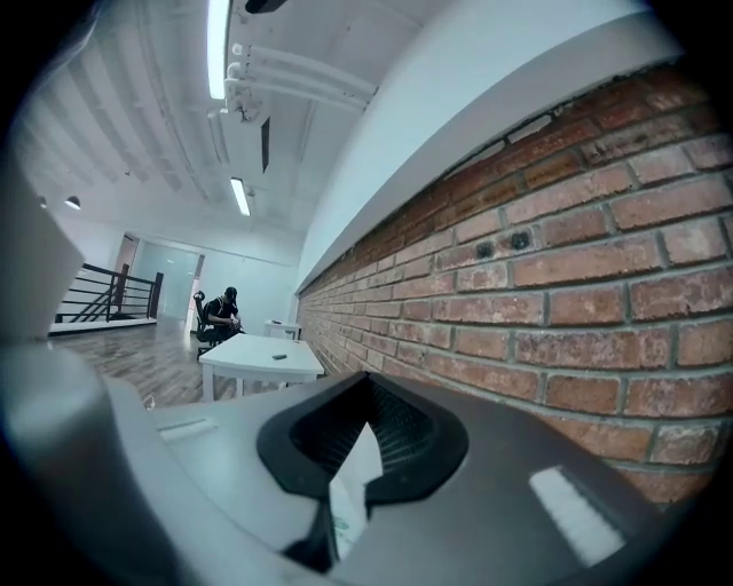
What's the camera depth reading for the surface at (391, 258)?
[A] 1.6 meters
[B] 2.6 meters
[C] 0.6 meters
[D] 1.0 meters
C
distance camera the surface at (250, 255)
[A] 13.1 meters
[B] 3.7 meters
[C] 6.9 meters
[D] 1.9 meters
B
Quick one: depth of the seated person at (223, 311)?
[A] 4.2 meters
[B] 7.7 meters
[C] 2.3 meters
C
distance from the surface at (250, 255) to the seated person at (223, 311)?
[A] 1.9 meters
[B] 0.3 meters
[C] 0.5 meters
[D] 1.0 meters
A
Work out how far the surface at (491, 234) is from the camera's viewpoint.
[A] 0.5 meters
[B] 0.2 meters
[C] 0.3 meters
C
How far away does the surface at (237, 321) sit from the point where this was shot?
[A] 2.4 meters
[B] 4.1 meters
A
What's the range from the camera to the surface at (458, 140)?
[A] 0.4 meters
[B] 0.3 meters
B
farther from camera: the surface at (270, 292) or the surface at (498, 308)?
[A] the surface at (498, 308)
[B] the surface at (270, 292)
B
